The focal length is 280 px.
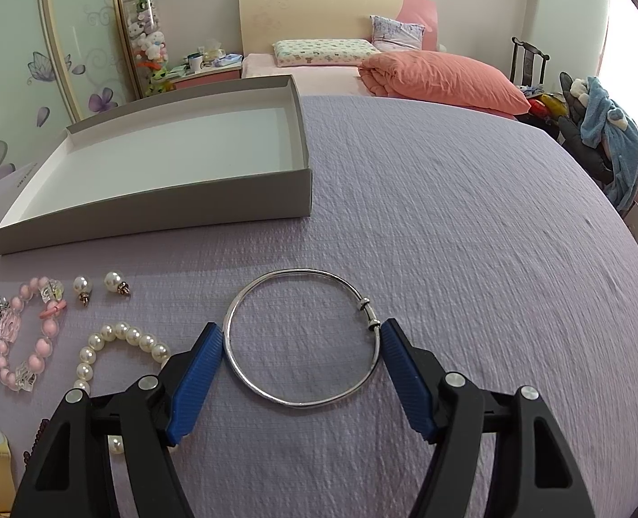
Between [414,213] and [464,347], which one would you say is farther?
[414,213]

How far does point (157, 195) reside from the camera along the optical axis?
0.433ft

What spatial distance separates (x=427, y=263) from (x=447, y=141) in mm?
169

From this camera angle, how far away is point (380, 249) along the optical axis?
0.154 metres

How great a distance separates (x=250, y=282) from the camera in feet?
0.455

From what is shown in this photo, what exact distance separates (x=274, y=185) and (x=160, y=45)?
2.044 m

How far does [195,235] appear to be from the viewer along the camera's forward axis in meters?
0.156

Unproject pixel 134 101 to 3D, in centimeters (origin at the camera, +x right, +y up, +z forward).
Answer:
(-22.3, 19.4, 24.4)

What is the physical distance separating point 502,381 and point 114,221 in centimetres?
24.0

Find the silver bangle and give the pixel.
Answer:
(303,336)

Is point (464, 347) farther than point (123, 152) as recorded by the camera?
No

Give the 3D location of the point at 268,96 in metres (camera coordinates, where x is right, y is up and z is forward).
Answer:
(-0.054, 0.182, 0.270)

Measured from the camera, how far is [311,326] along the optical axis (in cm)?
12.6

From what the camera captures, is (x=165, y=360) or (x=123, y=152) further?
(x=123, y=152)

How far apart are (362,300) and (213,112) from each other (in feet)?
0.866

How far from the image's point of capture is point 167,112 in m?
0.260

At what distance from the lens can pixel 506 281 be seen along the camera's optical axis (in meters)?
0.144

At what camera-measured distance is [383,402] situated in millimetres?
104
